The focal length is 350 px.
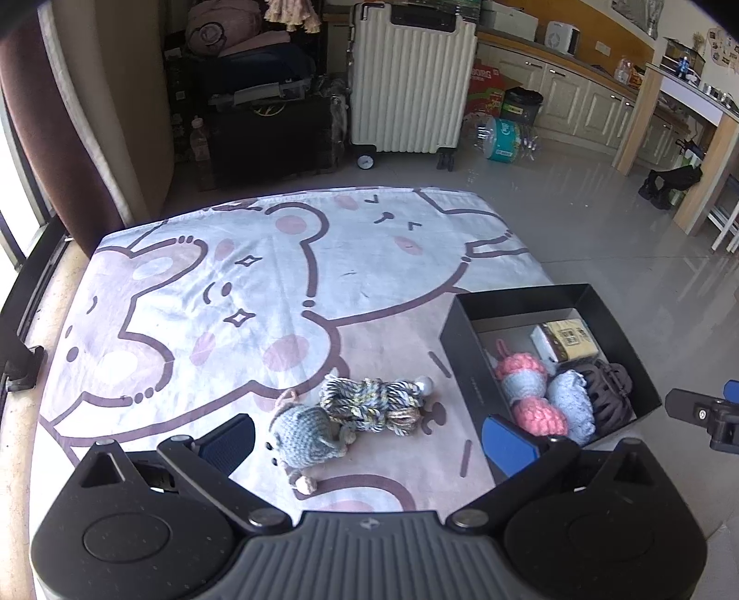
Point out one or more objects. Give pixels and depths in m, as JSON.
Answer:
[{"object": "bear-print blanket", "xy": [194, 295], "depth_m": 0.390}, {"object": "grey crochet toy", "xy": [304, 434], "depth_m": 0.248}]

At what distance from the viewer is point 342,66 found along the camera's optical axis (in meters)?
1.034

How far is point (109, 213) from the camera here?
17.60 inches

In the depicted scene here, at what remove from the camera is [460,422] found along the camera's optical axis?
31.2cm

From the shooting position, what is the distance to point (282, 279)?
1.355 ft

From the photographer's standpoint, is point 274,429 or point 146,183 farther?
point 146,183

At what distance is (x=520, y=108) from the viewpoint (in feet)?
3.613

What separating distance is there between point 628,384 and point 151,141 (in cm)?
97.2

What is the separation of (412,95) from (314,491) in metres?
1.004

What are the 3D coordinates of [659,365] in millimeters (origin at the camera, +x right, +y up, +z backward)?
(688, -66, -600)

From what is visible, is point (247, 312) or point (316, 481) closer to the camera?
point (316, 481)

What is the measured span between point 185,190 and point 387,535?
106.7 centimetres

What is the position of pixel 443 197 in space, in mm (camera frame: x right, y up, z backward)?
(128, 243, -555)

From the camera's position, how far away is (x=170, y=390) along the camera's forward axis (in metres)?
0.311

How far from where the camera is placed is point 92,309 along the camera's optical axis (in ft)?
1.222

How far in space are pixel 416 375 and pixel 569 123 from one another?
1944 millimetres

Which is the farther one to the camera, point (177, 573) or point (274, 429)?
point (274, 429)

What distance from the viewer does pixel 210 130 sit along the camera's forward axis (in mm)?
714
